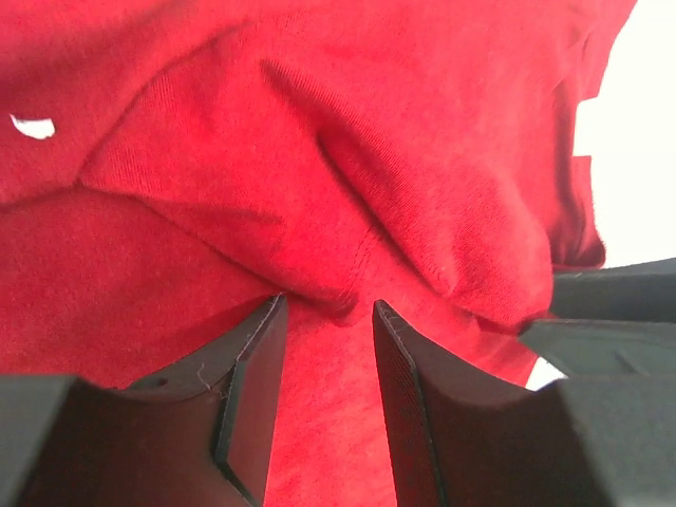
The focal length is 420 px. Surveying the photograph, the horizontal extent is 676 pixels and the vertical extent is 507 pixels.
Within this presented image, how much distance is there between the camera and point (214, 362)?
86 mm

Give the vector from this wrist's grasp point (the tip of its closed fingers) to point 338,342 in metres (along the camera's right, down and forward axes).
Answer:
(0.005, 0.018, 0.028)

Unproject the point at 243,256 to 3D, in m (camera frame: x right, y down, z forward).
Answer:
(-0.027, 0.000, 0.131)

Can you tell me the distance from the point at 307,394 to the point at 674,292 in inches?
6.70

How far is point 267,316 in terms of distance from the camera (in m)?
0.122

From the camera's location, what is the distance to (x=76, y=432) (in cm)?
3.5

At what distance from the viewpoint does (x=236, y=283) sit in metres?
0.141

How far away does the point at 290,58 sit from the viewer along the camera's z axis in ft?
0.363

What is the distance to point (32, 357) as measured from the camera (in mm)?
115

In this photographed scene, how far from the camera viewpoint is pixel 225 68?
0.107m

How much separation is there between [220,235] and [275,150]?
0.099 feet

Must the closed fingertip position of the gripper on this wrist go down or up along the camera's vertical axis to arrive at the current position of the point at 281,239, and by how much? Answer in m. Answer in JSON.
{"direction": "up", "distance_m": 0.024}

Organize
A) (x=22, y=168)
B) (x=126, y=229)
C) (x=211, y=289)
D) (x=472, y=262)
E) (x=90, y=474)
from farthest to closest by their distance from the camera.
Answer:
(x=472, y=262) → (x=211, y=289) → (x=126, y=229) → (x=22, y=168) → (x=90, y=474)

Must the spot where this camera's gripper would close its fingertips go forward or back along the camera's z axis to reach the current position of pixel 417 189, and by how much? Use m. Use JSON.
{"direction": "back", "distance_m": 0.019}

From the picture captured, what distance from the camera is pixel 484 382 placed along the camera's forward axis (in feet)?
0.244

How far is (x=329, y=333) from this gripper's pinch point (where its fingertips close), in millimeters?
26

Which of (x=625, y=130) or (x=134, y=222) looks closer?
(x=134, y=222)

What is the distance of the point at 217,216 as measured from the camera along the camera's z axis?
4.67 inches

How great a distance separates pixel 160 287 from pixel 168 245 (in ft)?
0.045

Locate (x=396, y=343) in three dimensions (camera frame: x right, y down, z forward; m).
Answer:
(0.016, 0.021, 0.099)

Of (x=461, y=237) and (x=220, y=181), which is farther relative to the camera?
(x=461, y=237)

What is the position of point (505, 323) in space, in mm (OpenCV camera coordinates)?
(77, 29, 181)

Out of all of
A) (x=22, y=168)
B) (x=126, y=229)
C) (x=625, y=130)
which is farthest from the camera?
(x=625, y=130)

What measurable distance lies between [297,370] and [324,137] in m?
0.094

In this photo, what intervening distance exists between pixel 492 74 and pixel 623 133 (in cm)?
12.6

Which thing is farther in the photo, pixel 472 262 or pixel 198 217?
pixel 472 262

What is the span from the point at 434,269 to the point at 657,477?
0.127 meters
